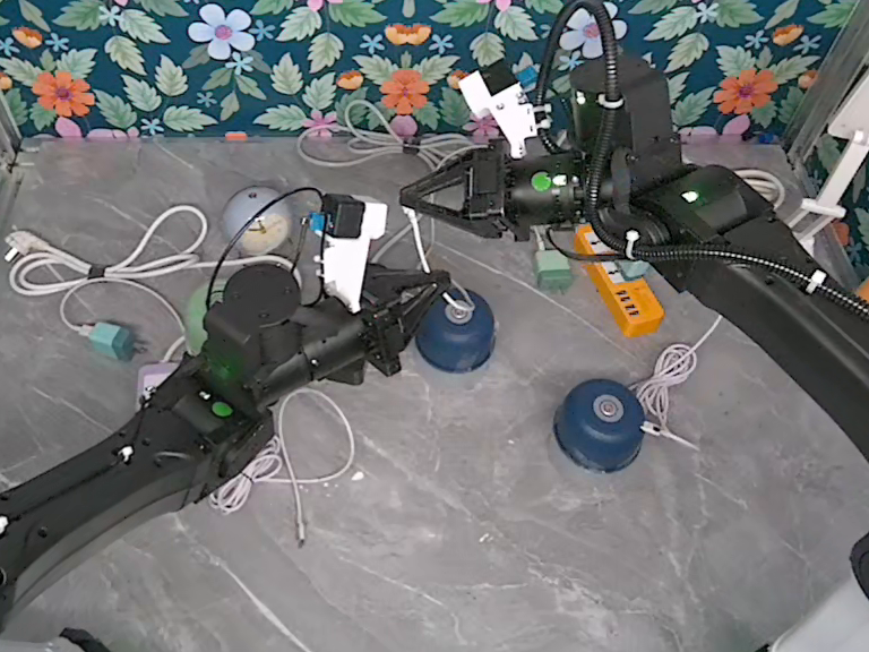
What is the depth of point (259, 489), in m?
0.898
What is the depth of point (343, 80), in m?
1.186
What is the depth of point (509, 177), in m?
0.659
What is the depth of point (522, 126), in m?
0.691
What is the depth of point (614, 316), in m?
1.027
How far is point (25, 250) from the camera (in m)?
1.084
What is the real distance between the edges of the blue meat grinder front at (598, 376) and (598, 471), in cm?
9.5
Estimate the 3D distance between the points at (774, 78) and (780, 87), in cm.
2.0
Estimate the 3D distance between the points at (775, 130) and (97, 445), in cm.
110.5
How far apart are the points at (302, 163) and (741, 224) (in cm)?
74.1
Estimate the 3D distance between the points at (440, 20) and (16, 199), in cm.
65.2
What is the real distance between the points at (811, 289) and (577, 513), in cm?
46.7
